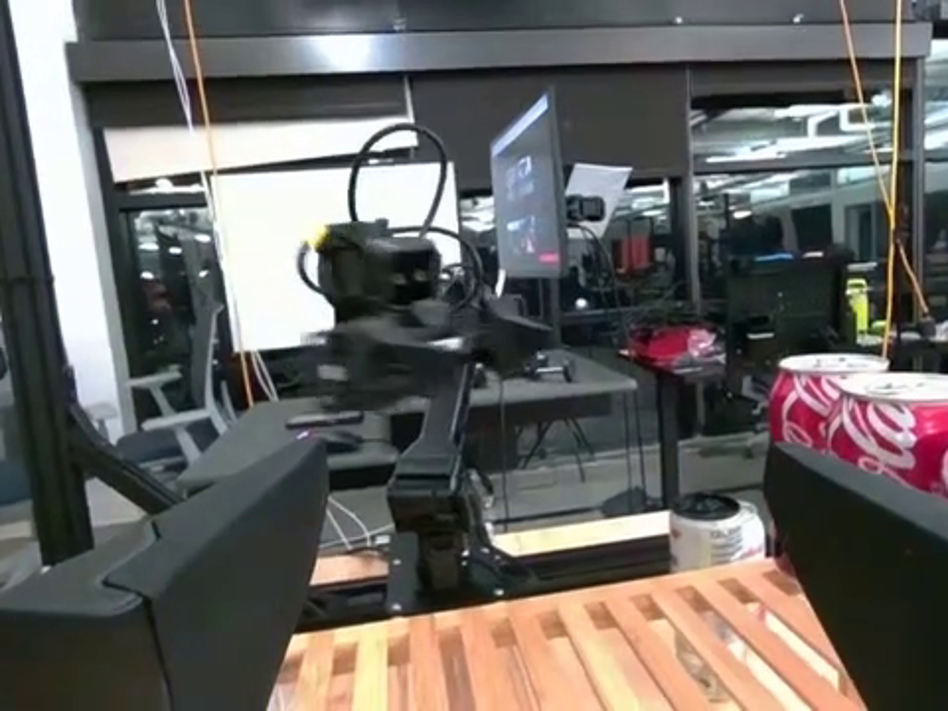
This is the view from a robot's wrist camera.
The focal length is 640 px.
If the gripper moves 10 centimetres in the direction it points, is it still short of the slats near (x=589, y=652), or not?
Yes.

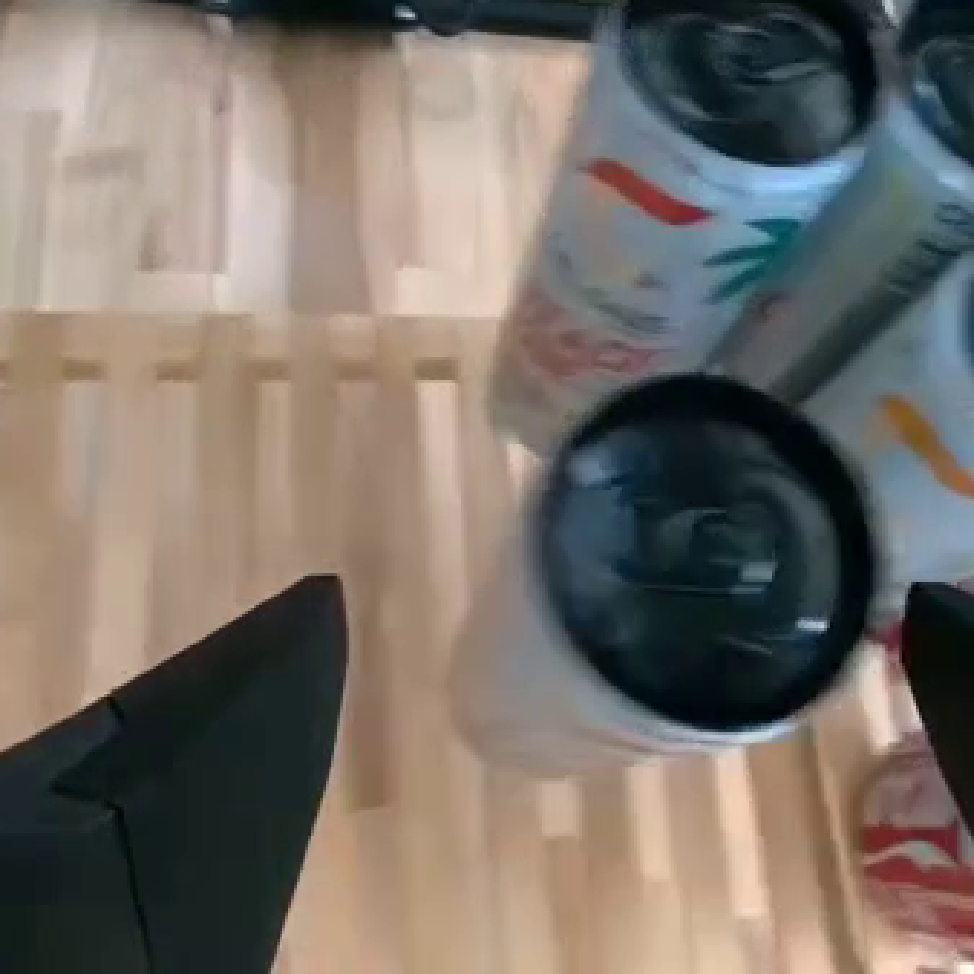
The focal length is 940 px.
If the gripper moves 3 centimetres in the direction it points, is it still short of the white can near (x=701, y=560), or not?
No.

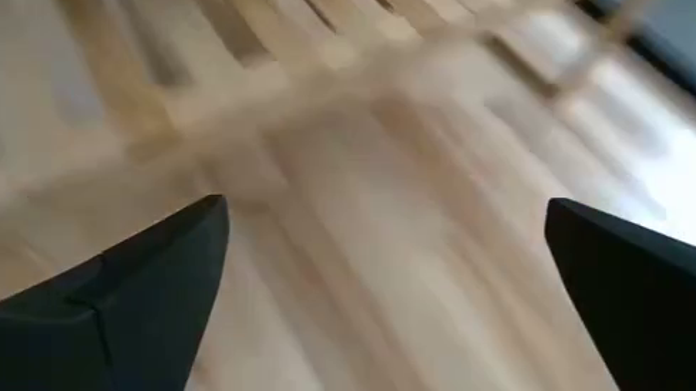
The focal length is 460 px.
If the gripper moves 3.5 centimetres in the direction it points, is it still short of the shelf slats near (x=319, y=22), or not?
Yes.

